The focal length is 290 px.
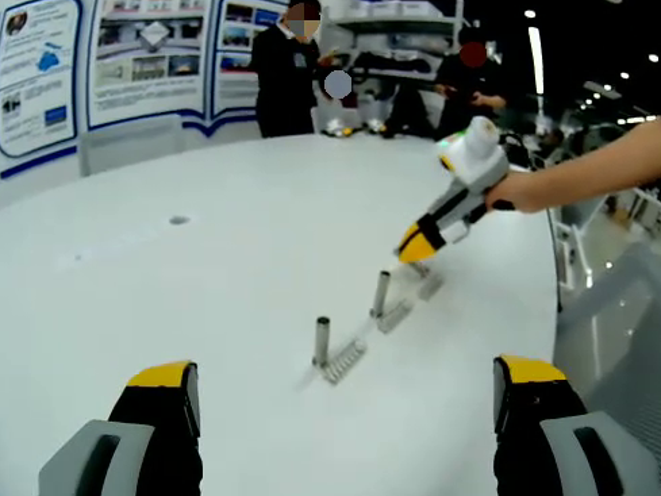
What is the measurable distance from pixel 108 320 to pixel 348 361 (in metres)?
0.275

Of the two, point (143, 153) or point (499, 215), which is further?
point (143, 153)

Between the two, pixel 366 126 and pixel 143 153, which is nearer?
pixel 143 153

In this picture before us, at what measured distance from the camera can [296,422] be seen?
0.660ft

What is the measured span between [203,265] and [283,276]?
4.53 inches

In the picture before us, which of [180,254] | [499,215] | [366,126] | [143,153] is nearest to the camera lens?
[180,254]

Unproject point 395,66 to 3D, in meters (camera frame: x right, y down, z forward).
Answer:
(0.566, -1.597, 2.125)

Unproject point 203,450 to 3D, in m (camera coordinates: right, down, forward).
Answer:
(-0.099, 0.158, 0.164)

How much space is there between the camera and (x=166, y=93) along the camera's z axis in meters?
1.631

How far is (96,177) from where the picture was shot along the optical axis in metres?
0.672

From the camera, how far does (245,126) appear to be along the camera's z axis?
2.291 meters

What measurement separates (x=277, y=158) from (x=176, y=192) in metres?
0.394

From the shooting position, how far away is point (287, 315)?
308mm

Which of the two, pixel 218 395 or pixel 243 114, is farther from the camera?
pixel 243 114

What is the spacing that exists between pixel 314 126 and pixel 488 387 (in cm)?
150.2

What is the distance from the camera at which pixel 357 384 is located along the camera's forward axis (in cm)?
23.8

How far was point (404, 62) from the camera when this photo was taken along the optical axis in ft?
6.791

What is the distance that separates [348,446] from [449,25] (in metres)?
2.664

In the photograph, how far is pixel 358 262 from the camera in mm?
408

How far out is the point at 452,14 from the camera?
9.027ft

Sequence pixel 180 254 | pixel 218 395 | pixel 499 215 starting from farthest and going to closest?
pixel 499 215 → pixel 180 254 → pixel 218 395

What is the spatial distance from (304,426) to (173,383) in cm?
15.5

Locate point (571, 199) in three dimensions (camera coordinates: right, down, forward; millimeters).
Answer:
(284, -53, 247)
